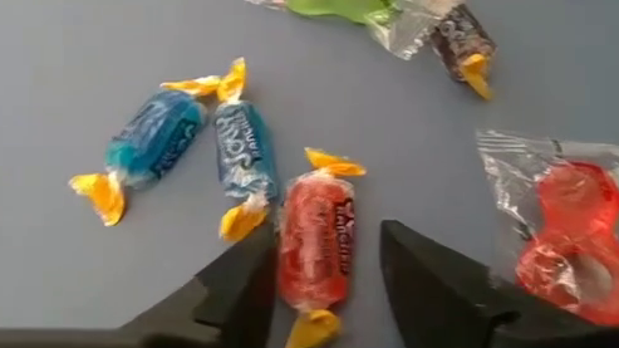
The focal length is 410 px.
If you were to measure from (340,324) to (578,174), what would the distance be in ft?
0.231

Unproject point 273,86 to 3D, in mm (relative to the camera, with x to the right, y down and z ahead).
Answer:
(-12, -28, 131)

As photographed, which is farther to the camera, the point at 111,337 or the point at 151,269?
the point at 151,269

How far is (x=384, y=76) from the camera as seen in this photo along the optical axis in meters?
0.130

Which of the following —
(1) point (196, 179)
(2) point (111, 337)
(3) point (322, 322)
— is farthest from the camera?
(1) point (196, 179)

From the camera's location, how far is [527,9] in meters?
0.140

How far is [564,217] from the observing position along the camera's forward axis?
0.100 meters

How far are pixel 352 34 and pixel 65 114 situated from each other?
10.0 centimetres

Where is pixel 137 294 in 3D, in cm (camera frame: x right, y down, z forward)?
(-4.5, 3.1, 10.2)

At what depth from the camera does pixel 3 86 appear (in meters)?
0.139

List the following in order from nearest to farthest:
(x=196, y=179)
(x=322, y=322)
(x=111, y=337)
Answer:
(x=111, y=337), (x=322, y=322), (x=196, y=179)

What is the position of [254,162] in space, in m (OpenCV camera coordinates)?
(-0.015, -0.003, 0.112)

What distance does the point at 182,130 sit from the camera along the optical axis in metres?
0.121

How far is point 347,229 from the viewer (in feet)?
0.340

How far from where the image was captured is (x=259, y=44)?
0.140 metres

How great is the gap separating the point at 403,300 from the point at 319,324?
0.072 ft

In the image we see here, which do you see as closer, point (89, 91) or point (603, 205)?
point (603, 205)

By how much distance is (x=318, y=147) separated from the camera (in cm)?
11.9

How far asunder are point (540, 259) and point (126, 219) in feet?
0.351

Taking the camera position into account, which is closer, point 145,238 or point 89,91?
point 145,238

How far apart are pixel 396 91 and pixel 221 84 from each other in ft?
0.178

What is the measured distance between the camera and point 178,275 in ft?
0.341

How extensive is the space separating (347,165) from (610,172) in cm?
6.7
